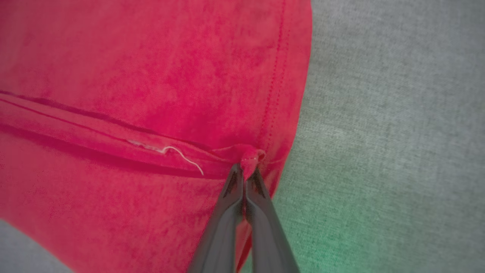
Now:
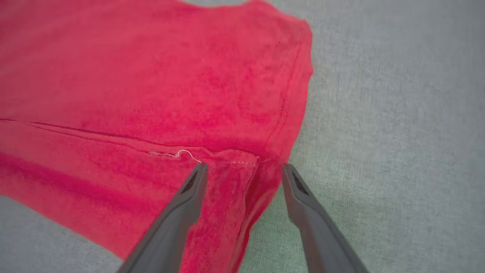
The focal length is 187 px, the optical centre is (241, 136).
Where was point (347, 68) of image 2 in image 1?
[403, 111]
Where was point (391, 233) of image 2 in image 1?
out of view
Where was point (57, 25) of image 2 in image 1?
out of view
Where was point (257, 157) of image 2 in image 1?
moved
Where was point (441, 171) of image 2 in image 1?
out of view
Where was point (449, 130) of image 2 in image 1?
out of view
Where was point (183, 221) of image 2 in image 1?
on the gripper
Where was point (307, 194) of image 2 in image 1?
on the gripper
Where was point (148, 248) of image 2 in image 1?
on the gripper
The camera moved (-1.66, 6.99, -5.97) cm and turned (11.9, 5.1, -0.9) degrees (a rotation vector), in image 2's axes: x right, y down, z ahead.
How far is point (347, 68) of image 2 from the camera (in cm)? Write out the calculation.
Same point in image 1: (403, 111)
Lens distortion: too large to triangulate
Depth by eye ≈ 16.5 cm
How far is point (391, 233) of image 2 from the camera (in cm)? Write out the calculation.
Same point in image 1: out of view, so can't triangulate
Depth by eye ≈ 12.8 cm
